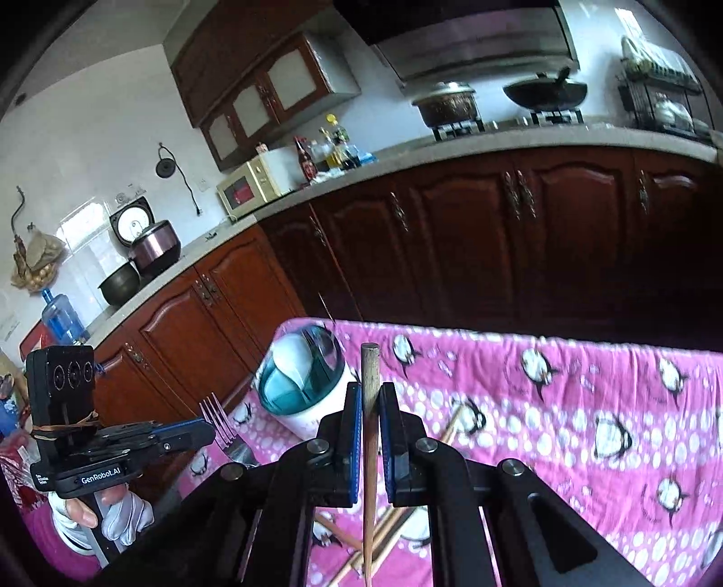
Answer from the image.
Could you estimate how far the point at (204, 125) is from the camera? 1344 mm
What is the Euclidean distance between the cup seen at (307, 418) and the point at (204, 125)? 2097 mm
Please compare the point at (439, 219) and the point at (427, 379) and say which is nearer to the camera. The point at (427, 379)
Does the point at (559, 461) lie farther from the camera than the point at (156, 229)? Return a boolean. False
What's the distance to the cup seen at (307, 418) from the camera position? 293 mm
